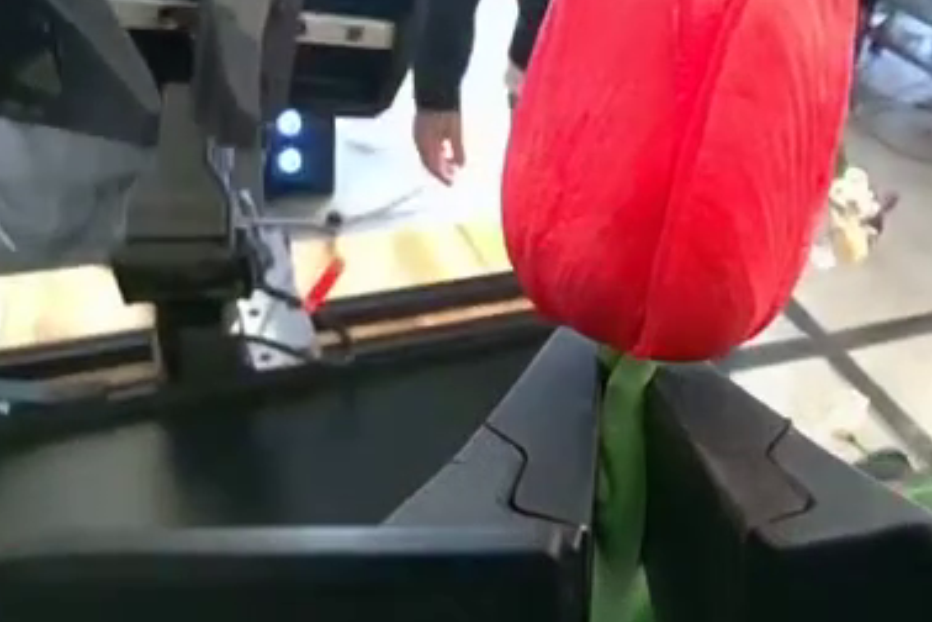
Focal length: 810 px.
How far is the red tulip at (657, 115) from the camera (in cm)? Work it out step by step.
Real size ≈ 3.3 cm
Opposite edges: (527, 80), (834, 163)
Apparent size = √((834 − 527)² + (163 − 80)²) = 318 px
Depth = focal length × real size / apparent size = 810 × 3.3 / 318 = 8.4 cm
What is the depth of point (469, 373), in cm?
65.4
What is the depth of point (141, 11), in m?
0.234
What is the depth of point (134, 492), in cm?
51.8
